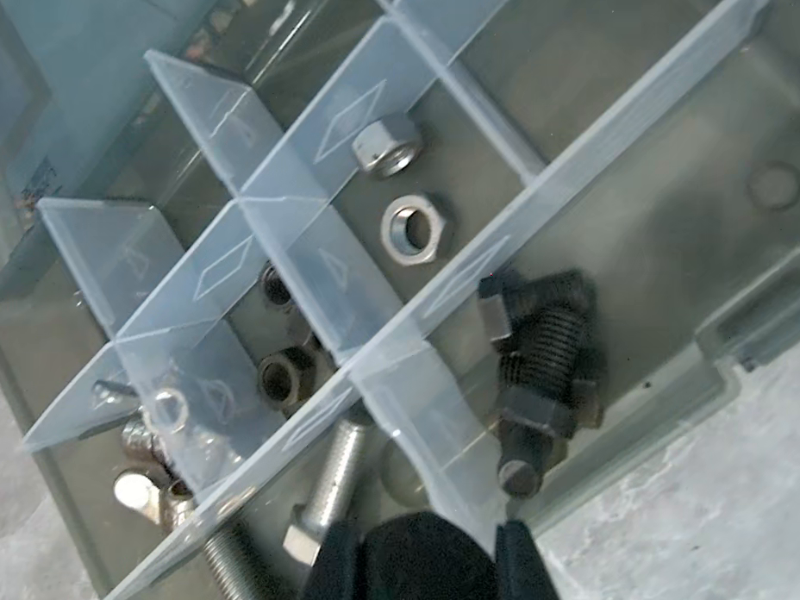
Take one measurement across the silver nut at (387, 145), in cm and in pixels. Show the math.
Actual span ≈ 2.4 cm
Edge pixels: (359, 165), (416, 126)
Apparent span = √((416 − 359)² + (165 − 126)²) = 69 px
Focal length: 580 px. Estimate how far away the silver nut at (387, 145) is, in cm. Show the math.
Distance from the camera = focal length × actual span ÷ apparent span = 580 × 2.4 ÷ 69 = 20.2 cm
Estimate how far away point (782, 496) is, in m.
0.176
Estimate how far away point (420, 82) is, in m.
0.208
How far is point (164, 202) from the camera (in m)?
0.268
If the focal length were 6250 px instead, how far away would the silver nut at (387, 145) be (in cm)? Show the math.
Distance from the camera = focal length × actual span ÷ apparent span = 6250 × 2.4 ÷ 69 = 217.4 cm
